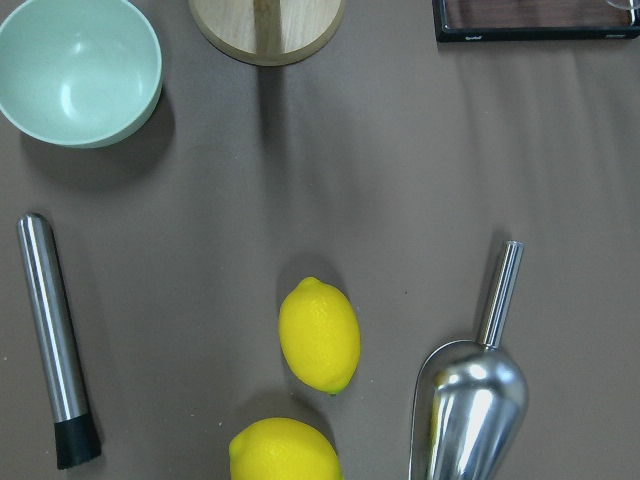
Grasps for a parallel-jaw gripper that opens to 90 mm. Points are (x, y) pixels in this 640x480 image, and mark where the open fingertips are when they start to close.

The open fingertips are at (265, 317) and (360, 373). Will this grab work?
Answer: Yes

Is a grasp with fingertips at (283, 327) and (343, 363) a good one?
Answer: No

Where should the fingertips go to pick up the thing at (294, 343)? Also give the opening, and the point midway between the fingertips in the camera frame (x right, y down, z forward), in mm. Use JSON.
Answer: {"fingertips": [[277, 371], [358, 296]], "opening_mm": 90, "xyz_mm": [-2, 77, 377]}

